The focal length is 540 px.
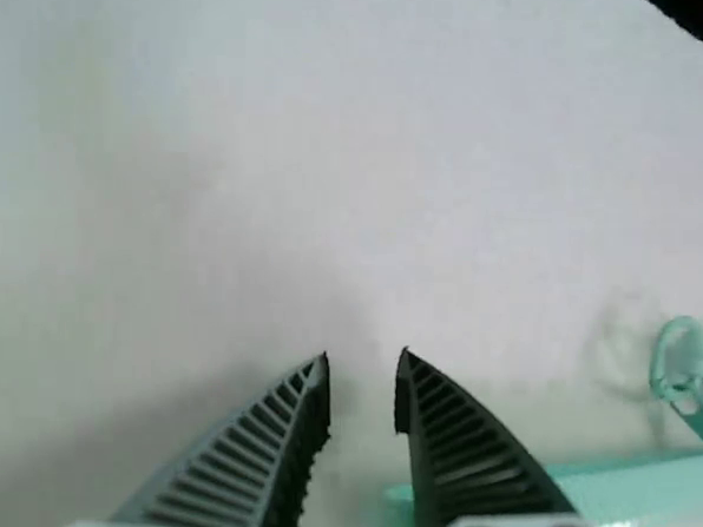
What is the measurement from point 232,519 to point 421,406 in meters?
0.042

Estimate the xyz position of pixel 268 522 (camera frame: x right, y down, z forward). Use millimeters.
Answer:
(-13, 41, 85)

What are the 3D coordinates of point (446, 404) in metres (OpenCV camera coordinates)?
(0.018, 0.028, 0.105)

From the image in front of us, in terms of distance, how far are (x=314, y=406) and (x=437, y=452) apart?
0.032 m

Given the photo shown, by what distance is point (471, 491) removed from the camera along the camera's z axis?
87mm

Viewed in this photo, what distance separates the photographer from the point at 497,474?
9.0cm

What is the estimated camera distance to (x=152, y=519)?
0.081 meters

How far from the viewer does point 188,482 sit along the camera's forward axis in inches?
3.41

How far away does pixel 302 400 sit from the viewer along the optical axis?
10.9 centimetres

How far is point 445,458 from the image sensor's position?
9.4 centimetres

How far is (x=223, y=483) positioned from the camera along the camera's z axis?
0.088m

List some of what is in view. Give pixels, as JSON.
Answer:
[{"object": "pouch", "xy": [618, 483]}]

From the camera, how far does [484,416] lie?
100 millimetres
